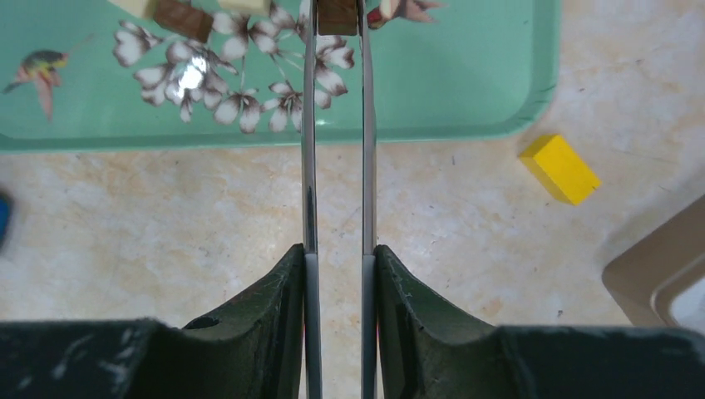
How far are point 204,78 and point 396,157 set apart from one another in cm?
15.7

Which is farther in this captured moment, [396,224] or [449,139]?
[396,224]

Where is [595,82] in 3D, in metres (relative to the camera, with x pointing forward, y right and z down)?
(0.272, 0.186, -0.091)

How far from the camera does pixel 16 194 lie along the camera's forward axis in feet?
0.939

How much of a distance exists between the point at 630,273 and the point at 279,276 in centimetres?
28.8

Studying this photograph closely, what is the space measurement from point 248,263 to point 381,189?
12.3 cm

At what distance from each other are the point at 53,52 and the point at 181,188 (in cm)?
13.6

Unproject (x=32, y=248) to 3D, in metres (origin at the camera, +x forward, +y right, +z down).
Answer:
(0.292, -0.264, 0.039)

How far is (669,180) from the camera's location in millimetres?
282

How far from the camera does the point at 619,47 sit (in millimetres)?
269

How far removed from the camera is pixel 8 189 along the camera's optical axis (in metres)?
0.286

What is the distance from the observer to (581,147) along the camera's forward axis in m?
0.279

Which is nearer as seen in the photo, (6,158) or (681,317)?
(681,317)

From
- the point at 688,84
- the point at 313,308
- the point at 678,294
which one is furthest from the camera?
the point at 688,84

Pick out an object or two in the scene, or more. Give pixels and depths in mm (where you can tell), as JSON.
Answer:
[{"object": "tray", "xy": [466, 75], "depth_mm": 268}, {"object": "brown chocolate cube", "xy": [337, 15]}]

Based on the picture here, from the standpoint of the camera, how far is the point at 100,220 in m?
0.289

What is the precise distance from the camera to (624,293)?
0.272 metres

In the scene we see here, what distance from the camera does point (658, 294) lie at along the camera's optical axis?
0.793 ft
